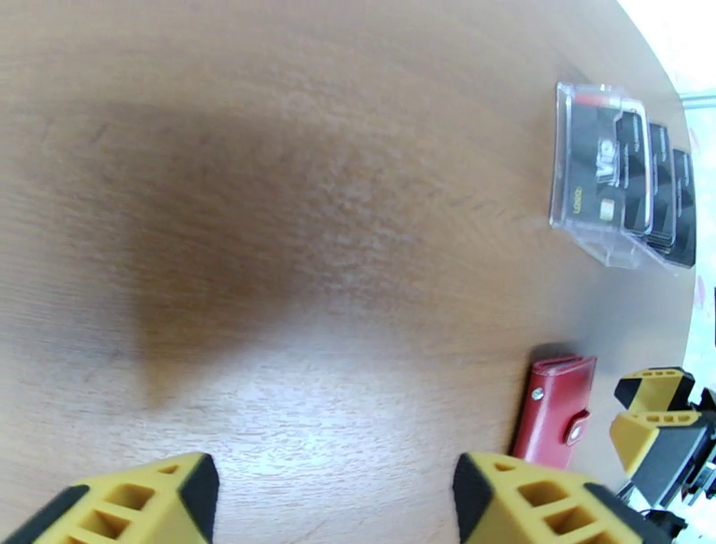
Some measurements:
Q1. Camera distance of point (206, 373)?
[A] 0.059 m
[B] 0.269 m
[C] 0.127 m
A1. [C]

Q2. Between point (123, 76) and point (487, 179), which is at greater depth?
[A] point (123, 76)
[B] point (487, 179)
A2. [B]

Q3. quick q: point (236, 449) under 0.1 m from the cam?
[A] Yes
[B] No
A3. [B]

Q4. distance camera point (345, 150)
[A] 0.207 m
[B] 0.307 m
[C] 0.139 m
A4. [C]

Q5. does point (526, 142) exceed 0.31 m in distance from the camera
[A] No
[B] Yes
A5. [A]

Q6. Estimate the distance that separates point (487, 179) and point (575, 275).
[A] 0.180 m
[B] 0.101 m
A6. [B]

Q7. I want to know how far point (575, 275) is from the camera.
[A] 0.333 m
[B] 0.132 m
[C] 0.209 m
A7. [C]

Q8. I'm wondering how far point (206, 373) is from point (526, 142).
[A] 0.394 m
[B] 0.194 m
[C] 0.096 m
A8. [B]

